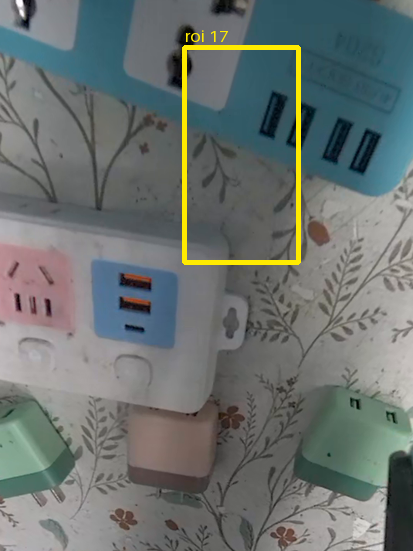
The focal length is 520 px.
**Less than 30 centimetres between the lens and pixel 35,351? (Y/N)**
Y

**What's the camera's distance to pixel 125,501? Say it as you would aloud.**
Thirty centimetres

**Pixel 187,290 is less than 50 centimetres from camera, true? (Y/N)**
Y

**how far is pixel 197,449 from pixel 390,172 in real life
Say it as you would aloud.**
Fourteen centimetres

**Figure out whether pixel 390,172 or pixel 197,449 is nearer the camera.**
Pixel 390,172

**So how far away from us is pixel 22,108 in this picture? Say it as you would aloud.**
Twenty-five centimetres

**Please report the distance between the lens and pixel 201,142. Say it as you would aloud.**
Twenty-four centimetres

